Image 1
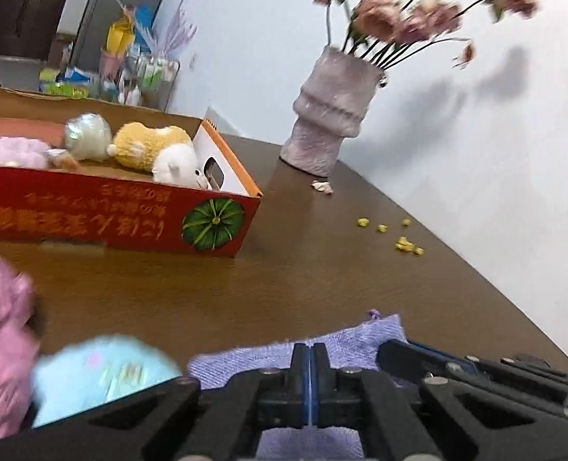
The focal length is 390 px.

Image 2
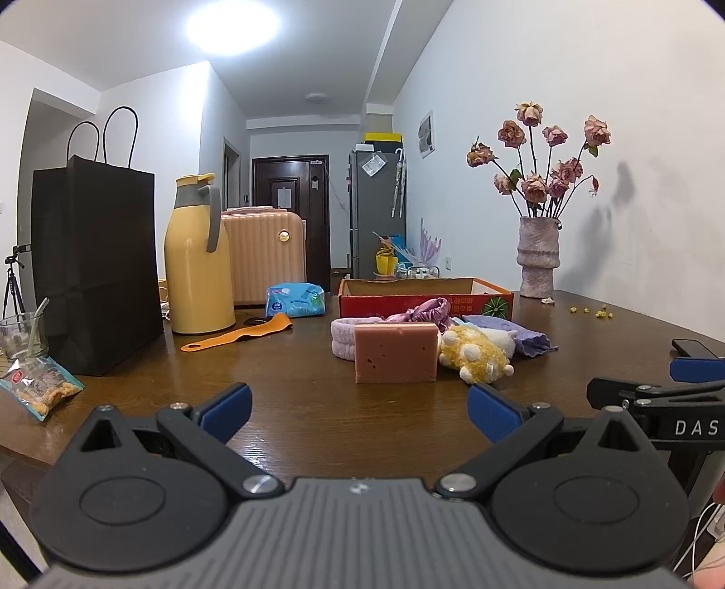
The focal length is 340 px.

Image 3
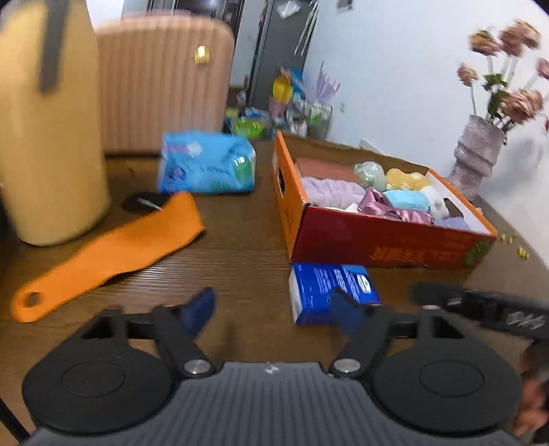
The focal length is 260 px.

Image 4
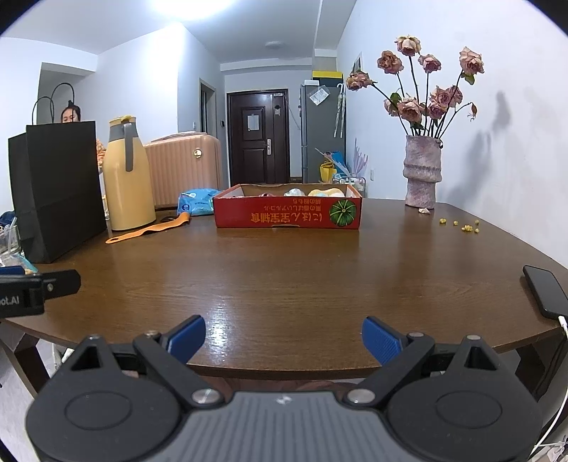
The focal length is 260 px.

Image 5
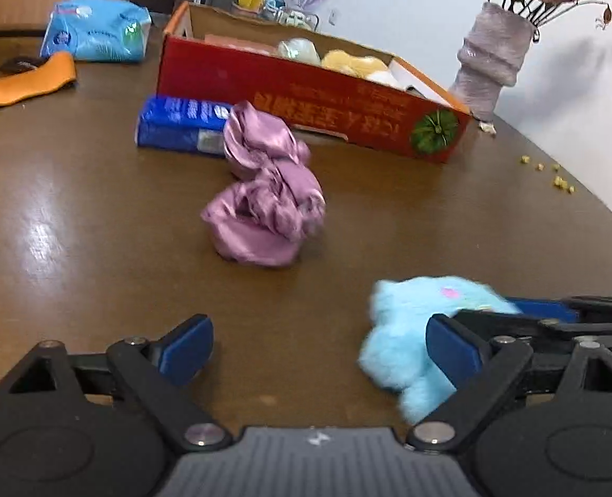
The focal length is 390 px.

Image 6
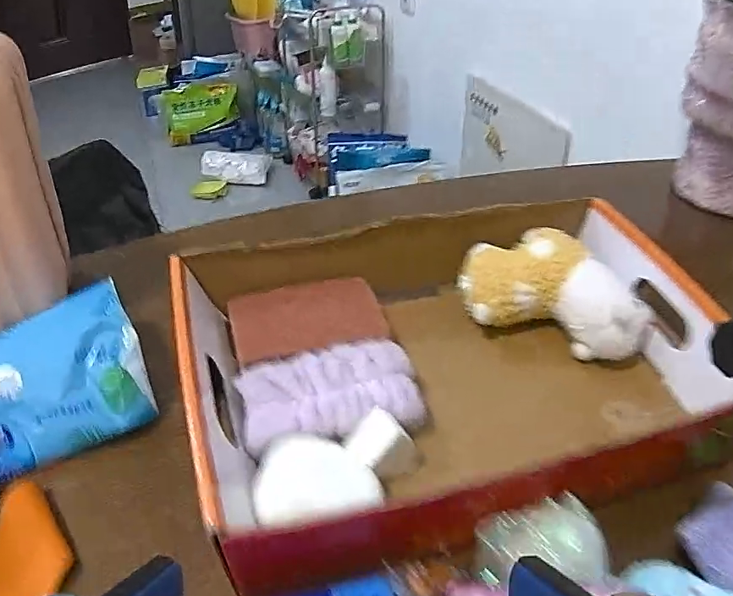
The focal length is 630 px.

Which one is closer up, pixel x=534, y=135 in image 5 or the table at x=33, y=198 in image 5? The table at x=33, y=198 in image 5.
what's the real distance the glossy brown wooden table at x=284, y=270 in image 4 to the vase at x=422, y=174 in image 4 About 62.8 centimeters.
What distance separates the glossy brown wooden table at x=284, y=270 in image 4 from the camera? About 38.5 centimeters.
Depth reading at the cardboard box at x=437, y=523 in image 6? About 27.2 centimeters.
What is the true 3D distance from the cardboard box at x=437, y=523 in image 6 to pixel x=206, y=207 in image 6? About 207.5 centimeters.
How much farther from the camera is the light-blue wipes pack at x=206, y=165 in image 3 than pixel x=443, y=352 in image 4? 23.8 centimeters.
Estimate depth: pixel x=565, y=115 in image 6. About 124.0 centimeters.
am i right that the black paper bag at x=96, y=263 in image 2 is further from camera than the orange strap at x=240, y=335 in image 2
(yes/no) No.
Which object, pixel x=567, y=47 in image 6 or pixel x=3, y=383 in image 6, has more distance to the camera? Pixel x=567, y=47 in image 6.
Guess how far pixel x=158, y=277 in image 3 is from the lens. About 21.3 centimeters.
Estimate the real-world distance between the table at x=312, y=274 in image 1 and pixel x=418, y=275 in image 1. About 19.5 centimeters.
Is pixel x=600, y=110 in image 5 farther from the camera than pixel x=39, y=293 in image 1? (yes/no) Yes.
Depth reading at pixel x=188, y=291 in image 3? About 20.9 centimeters.
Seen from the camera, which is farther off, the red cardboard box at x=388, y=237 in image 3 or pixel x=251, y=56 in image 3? Pixel x=251, y=56 in image 3.
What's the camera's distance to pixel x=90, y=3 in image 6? About 380.7 centimeters.
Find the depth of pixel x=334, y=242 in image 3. About 24.5 centimeters.
